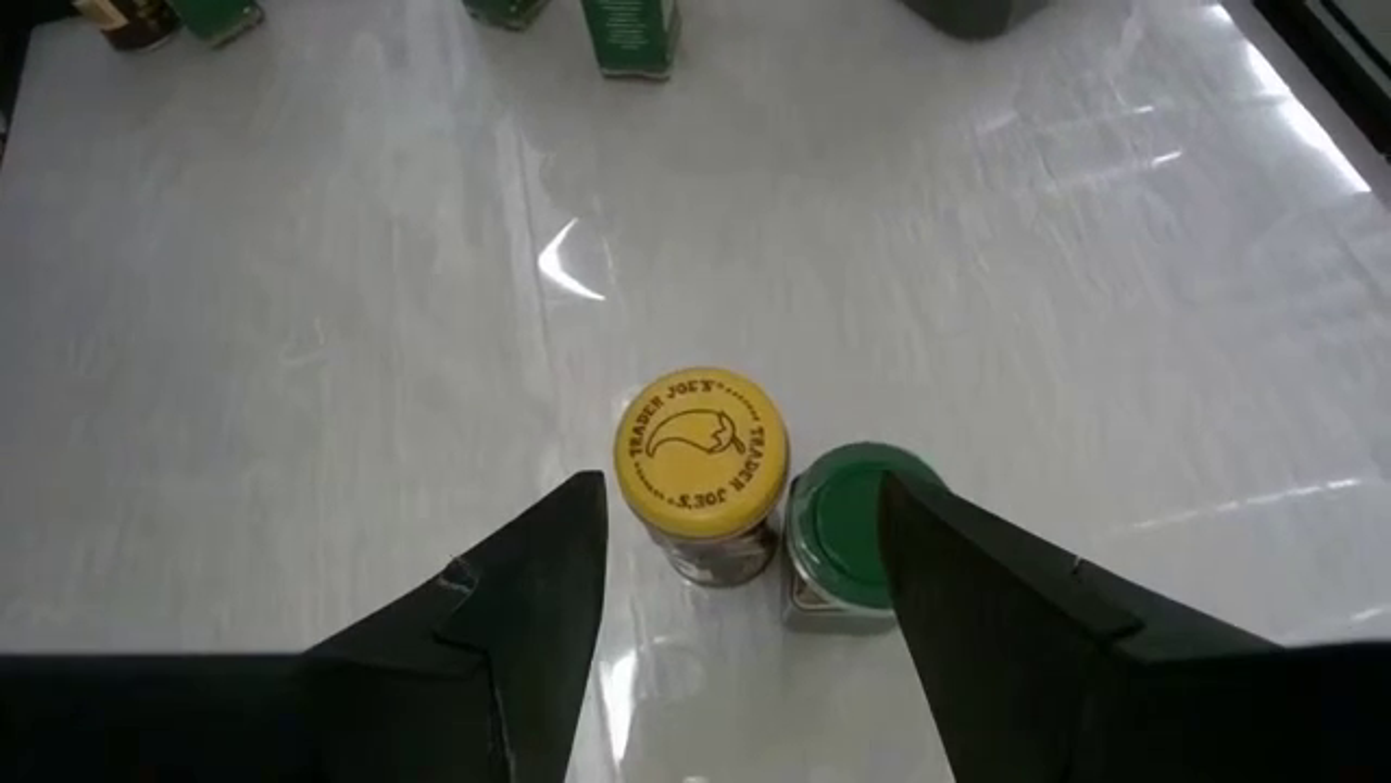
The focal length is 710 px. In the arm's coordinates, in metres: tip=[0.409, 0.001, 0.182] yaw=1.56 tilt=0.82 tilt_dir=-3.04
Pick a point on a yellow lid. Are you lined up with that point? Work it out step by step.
Yellow lid: at (703, 436)
Where the gripper would land, going straight down: (776, 644)
Gap right in the picture ~ -0.016 m
Gap up in the picture ~ 0.044 m
Picture right, in the arm's axes = (cos(yaw), sin(yaw)) = (cos(1.56), sin(1.56)) = (0.011, 1.000)
Picture up, in the arm's axes = (-sin(yaw), cos(yaw)) = (-1.000, 0.011)
Move = gap right * picture right + gap up * picture up = -0.016 * (0.011, 1.000) + 0.044 * (-1.000, 0.011) = (-0.044, -0.016) m
New position = tip + move = (0.409, 0.001) + (-0.044, -0.016) = (0.365, -0.015) m
Length of the move = sqrt((-0.044)**2 + (-0.016)**2) = 0.047 m
Lined up (within 0.02 m)? 0.047 >= 0.02, so no
